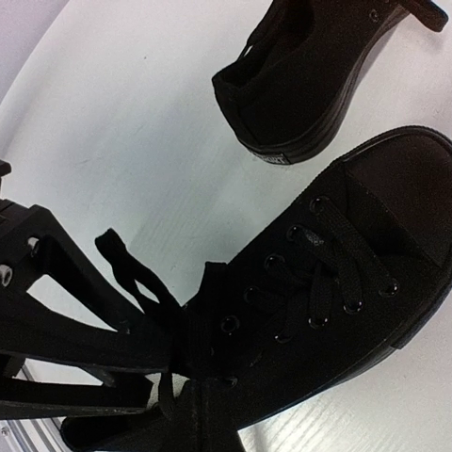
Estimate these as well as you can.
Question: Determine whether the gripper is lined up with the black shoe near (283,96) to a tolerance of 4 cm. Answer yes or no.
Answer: No

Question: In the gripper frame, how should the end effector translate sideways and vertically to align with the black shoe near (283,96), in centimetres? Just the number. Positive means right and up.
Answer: (3.7, 7.9)

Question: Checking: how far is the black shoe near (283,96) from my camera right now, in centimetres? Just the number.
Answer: 14.5

